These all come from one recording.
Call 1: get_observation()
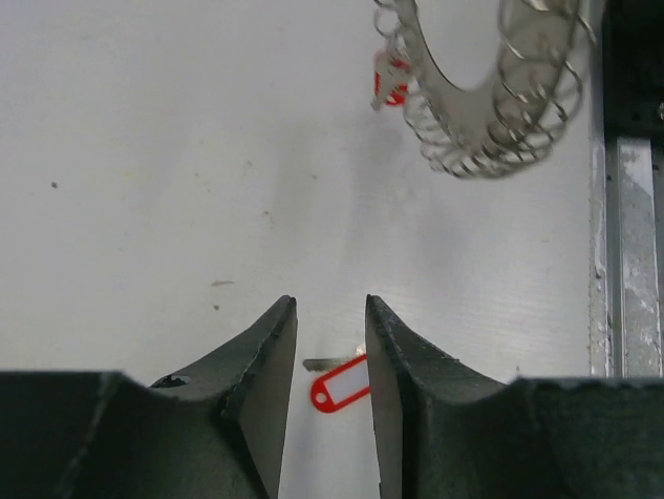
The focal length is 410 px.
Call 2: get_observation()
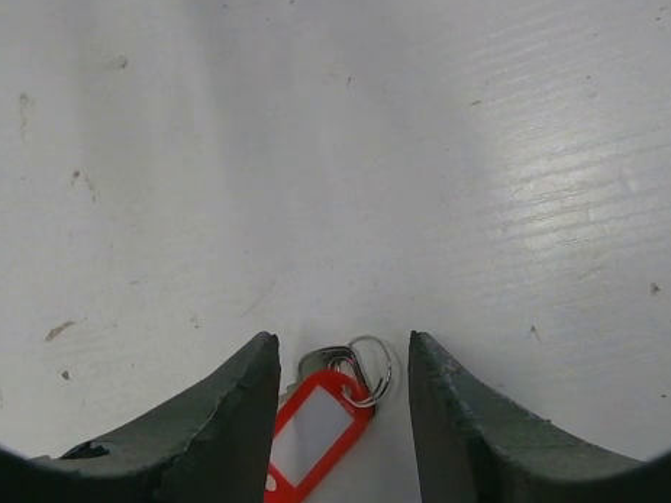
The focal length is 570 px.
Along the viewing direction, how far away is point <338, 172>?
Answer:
0.165m
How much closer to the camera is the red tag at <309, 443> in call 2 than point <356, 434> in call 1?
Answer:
0.075m
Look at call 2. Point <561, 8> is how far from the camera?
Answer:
0.143m
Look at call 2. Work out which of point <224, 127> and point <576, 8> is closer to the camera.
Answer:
Point <576, 8>
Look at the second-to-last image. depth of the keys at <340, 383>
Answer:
0.248m
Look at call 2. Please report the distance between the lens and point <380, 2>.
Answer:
0.163m
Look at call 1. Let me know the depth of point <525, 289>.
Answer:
0.255m
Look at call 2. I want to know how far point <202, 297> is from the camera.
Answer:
0.182m
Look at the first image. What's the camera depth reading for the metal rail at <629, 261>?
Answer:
0.257m
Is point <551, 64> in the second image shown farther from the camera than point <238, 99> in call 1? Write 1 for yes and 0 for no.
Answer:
0
